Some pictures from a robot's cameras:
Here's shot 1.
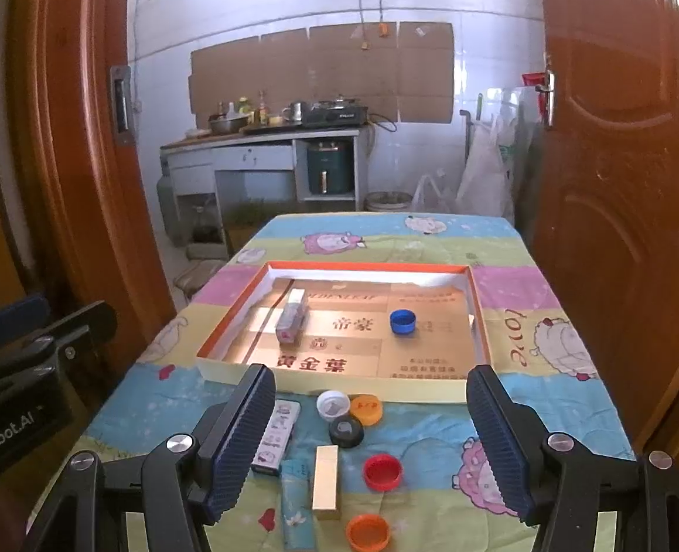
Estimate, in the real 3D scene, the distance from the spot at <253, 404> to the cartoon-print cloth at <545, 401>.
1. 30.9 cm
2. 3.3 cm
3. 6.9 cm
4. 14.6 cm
1.
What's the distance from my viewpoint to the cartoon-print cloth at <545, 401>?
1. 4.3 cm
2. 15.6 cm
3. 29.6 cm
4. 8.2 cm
3.
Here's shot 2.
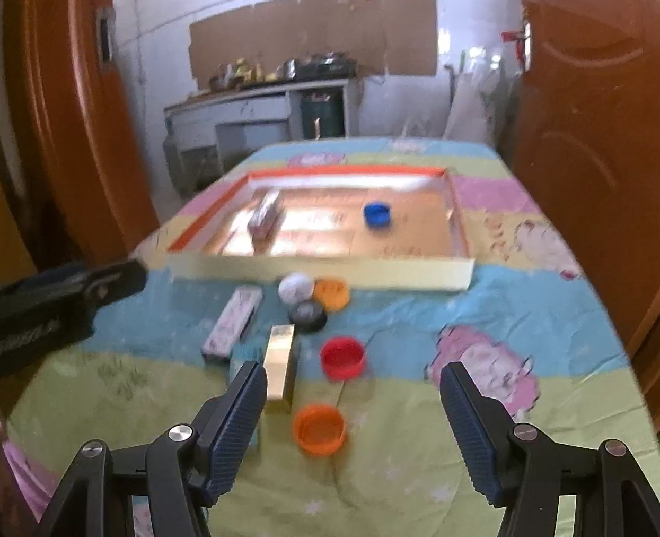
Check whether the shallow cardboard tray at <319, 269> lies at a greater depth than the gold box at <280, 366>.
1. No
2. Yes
2.
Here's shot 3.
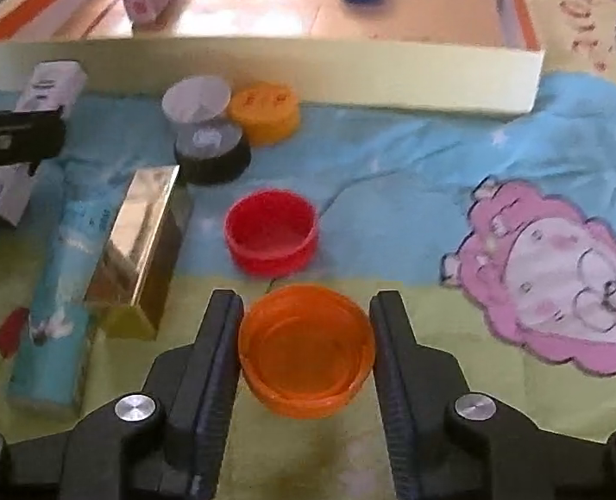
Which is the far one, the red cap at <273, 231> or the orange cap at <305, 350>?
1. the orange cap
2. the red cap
2.
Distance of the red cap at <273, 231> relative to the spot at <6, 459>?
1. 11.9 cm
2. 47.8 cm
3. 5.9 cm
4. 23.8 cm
1.
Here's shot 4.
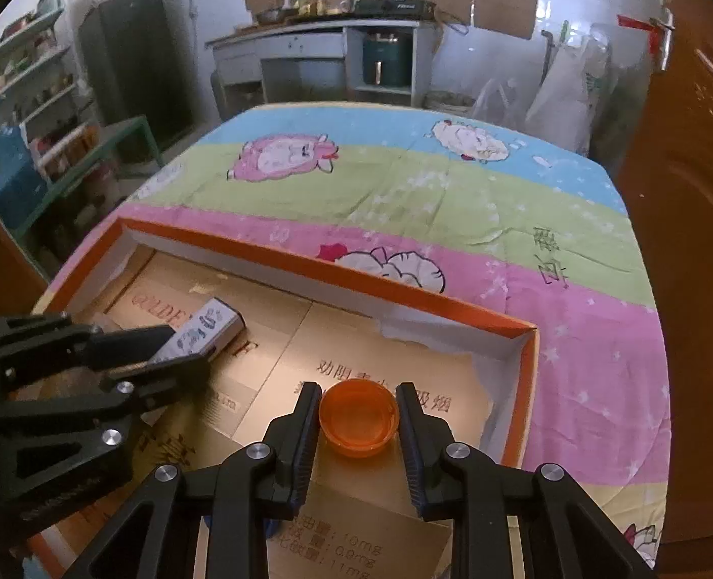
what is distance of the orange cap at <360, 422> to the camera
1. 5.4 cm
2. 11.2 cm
2.
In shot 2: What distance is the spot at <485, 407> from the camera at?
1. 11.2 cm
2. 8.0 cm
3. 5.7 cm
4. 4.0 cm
2.
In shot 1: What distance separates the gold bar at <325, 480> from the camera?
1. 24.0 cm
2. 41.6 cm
1.
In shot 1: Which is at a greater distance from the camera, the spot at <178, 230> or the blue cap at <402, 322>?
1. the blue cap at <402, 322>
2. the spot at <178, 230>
2.
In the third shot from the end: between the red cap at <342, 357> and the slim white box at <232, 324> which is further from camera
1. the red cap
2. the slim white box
2.
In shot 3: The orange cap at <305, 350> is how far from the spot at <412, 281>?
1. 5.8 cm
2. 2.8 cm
1.
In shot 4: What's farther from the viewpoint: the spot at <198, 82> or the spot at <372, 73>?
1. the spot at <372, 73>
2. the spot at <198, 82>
2.
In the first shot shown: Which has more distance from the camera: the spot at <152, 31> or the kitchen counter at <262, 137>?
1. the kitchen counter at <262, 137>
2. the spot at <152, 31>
2.
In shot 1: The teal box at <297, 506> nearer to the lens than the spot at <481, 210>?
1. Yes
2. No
1.
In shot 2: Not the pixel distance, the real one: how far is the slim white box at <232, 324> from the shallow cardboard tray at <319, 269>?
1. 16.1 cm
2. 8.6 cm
2.
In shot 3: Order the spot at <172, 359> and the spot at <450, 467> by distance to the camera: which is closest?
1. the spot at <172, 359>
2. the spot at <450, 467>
2.
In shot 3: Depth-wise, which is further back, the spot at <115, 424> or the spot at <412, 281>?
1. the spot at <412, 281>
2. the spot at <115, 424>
1.
